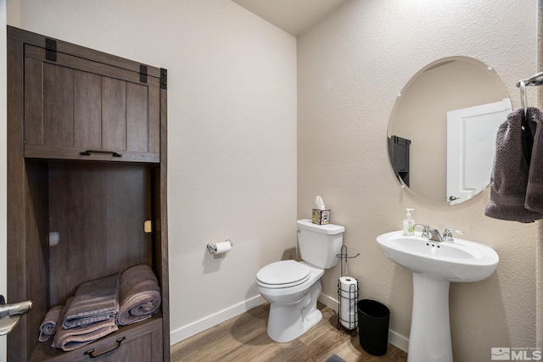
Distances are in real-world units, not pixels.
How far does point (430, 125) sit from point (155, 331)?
2080mm

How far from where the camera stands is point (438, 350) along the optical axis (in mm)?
1270

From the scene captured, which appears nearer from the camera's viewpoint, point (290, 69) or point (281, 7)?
point (281, 7)

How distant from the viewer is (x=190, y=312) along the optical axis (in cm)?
172

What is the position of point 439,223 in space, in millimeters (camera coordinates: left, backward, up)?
(-1085, -1441, -275)

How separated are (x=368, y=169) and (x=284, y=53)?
1.48 metres

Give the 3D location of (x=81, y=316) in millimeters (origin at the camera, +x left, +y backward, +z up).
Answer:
(881, -1034, -630)

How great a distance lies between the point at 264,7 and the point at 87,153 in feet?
6.12

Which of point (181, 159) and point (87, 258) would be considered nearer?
point (87, 258)

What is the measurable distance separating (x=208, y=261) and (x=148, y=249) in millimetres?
471

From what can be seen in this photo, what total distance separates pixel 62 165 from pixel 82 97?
0.49 meters

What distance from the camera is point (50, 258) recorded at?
122 cm

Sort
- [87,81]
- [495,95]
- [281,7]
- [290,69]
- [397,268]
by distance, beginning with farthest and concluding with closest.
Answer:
[290,69] > [281,7] > [397,268] > [495,95] > [87,81]

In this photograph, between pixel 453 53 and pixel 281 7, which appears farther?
pixel 281 7

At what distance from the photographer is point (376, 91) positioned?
1.75 meters

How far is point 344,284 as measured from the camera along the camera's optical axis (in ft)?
5.80

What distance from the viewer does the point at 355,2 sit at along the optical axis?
1.87 m

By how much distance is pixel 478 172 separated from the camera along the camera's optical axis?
1.30 metres

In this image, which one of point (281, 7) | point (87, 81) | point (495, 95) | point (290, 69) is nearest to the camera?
point (87, 81)

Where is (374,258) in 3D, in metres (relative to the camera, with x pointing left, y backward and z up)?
(-0.82, -1.77, -0.62)

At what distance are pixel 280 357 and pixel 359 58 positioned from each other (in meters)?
2.34

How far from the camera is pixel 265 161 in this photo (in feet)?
7.06

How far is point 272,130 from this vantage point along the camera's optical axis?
2207 millimetres
